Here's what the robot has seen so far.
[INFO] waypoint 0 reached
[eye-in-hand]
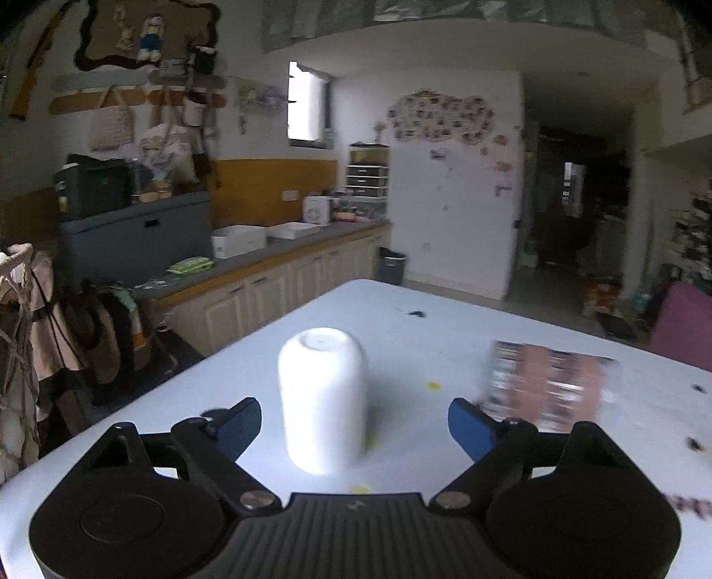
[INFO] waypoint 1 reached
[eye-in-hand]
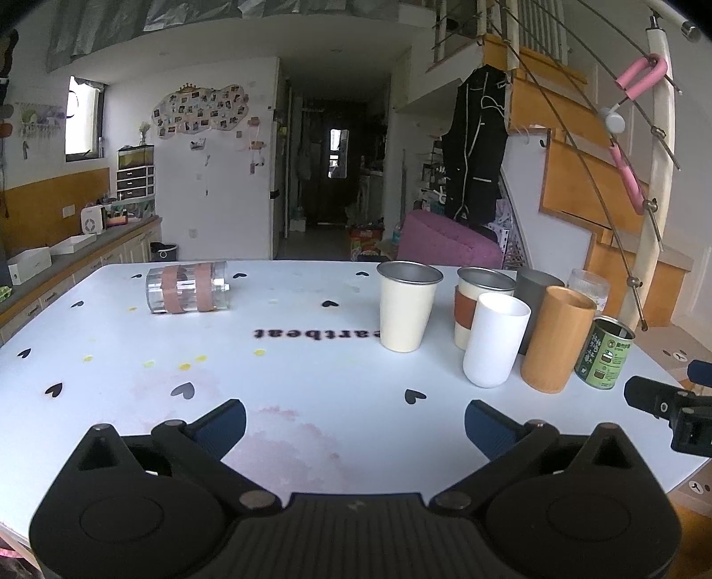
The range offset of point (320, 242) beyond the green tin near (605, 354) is 133.7 inches.
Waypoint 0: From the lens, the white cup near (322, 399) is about 8.6 inches away.
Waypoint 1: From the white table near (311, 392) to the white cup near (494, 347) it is 8.0 inches.
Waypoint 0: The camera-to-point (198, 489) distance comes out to 2.3 inches.
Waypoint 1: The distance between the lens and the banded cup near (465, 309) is 16.4 inches.
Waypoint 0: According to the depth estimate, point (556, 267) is 144.2 inches from the camera.
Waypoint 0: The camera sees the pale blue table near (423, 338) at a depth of 17.9 inches.
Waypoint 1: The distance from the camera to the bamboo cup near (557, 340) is 13.0 inches.
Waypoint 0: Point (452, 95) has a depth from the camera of 85.2 inches.
